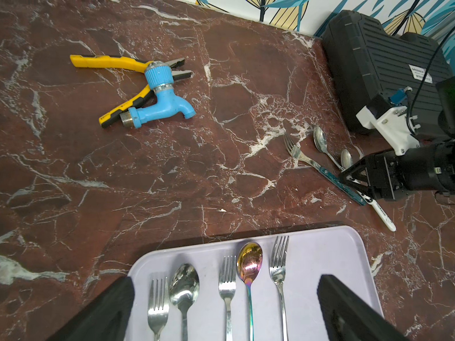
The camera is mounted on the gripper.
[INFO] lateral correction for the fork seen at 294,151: Right.
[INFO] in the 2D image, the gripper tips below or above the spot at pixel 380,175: Below.
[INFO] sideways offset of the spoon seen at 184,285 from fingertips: Left 2 inches.
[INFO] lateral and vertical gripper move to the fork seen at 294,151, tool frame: Right 5 inches, down 2 inches.
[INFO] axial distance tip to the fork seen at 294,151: 11 inches.
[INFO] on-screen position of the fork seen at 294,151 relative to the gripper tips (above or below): Above.
